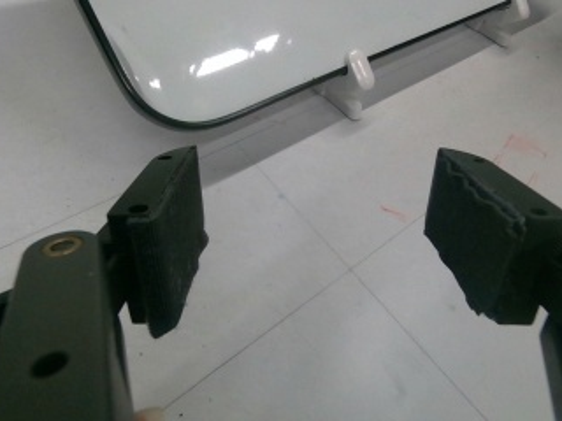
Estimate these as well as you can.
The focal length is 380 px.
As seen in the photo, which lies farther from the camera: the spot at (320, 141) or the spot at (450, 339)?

The spot at (320, 141).

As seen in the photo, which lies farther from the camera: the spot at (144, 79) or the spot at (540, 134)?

The spot at (540, 134).

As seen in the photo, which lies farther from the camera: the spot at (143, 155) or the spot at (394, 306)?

The spot at (143, 155).

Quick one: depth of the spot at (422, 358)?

14.9 cm or so.

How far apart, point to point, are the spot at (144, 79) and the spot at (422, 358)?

approx 15.9 cm

